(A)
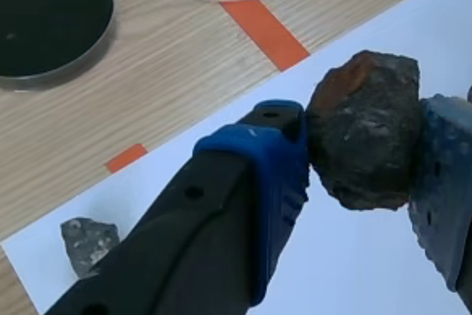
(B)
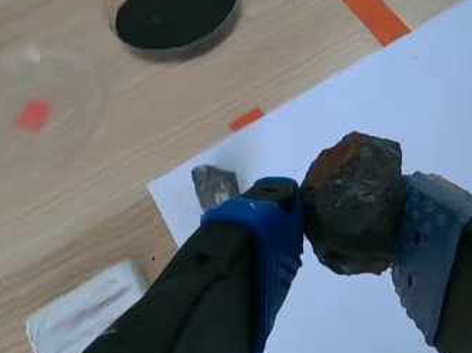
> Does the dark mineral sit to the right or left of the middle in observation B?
right
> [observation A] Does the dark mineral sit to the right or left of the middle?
right
